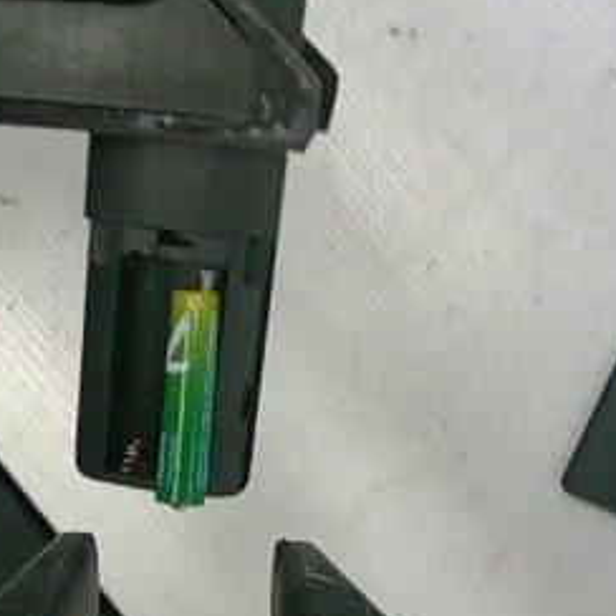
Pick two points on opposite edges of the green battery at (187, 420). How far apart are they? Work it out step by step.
Physical size ≈ 4.3 cm
Edges: (181, 506), (196, 292)
Size in pixels = √((196 - 181)² + (506 - 292)²) = 215 px
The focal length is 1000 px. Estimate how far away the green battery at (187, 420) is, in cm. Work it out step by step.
Distance from the camera = focal length × physical size / size in pixels = 1000 × 4.3 / 215 = 20.0 cm
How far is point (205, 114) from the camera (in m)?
0.177
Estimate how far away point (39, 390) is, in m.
0.382
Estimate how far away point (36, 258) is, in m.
0.377
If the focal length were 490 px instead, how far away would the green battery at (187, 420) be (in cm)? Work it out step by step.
Distance from the camera = focal length × physical size / size in pixels = 490 × 4.3 / 215 = 9.8 cm
